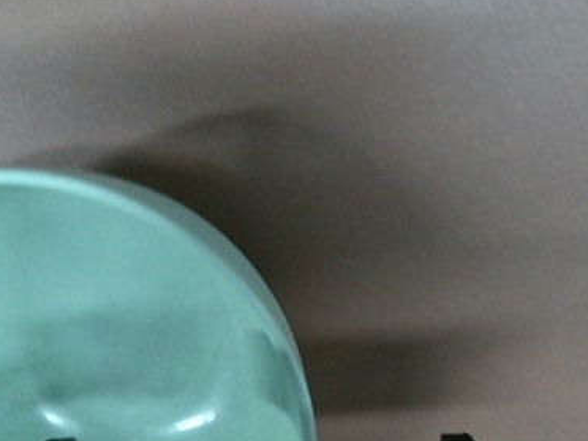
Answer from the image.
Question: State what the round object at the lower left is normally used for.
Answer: Holding food

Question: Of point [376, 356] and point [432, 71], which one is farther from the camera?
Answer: Point [376, 356] sits farther back.

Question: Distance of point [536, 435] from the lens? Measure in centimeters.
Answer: Roughly 20.0 cm.

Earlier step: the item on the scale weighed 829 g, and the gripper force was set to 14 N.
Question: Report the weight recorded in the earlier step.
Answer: 829 g

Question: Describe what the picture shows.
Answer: Part of a glossy pale green bowl sits at the lower left on a plain brownish-grey surface, with soft shadows beside it.

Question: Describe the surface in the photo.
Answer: It is a plain, matte, brownish-grey surface.

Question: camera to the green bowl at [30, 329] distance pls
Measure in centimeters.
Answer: 20.0 cm from the camera.

